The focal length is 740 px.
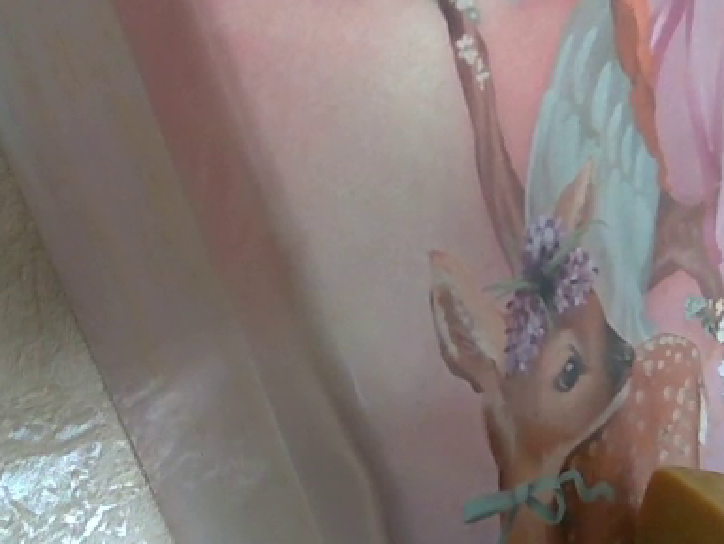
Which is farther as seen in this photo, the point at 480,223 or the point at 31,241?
the point at 31,241

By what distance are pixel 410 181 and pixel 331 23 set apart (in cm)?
1.6

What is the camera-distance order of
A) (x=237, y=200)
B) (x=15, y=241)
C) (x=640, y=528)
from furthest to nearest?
(x=15, y=241) → (x=640, y=528) → (x=237, y=200)

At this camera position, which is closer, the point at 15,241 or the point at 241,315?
the point at 241,315

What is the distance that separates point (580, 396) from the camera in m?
0.087

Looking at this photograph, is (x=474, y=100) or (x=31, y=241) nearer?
(x=474, y=100)

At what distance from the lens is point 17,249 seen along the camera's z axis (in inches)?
4.99

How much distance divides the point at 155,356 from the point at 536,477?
54 mm

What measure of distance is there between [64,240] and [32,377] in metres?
0.031

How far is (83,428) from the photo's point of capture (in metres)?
0.137

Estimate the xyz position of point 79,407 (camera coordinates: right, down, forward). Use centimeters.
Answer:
(-5.4, 2.6, 13.6)

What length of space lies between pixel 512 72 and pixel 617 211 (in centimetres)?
2.4

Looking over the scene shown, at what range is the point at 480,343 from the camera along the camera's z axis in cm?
7.6

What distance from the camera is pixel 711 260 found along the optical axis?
108 mm

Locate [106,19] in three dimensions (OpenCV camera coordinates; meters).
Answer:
(-0.025, -0.024, 0.068)

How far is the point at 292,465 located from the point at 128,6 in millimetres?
50

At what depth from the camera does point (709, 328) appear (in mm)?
108

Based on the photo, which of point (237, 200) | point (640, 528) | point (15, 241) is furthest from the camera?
point (15, 241)

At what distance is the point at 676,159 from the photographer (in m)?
0.100

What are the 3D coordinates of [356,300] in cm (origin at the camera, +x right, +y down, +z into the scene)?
(-0.1, 0.2, 6.6)

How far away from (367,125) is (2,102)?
2.89 inches

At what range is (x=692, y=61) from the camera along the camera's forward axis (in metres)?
0.102

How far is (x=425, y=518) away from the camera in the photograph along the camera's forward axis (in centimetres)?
7.2
